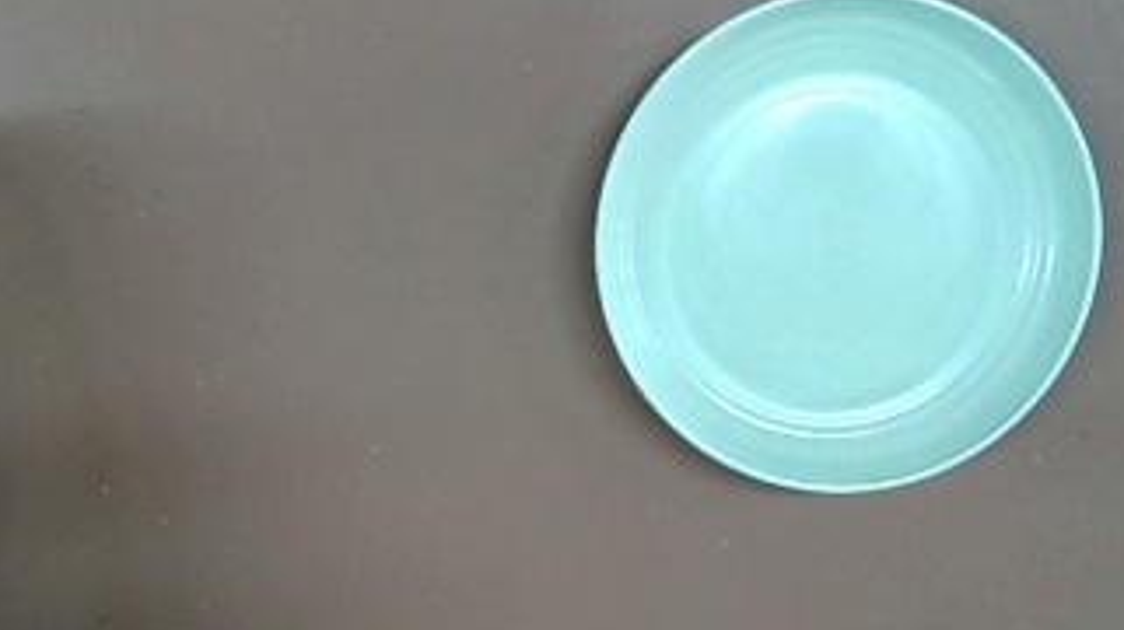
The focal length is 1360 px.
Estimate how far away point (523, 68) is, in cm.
54.6
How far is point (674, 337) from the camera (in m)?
0.547
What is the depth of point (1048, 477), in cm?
56.5
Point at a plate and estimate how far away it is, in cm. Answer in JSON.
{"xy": [845, 239], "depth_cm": 54.6}
